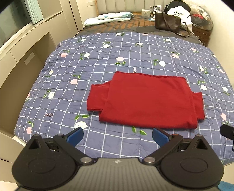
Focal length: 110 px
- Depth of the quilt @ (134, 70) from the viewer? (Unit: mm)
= 572
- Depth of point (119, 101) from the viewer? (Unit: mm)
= 459
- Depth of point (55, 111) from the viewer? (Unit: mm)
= 472
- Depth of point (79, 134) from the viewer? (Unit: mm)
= 120
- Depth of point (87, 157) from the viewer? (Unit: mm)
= 62
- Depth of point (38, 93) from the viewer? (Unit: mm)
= 552
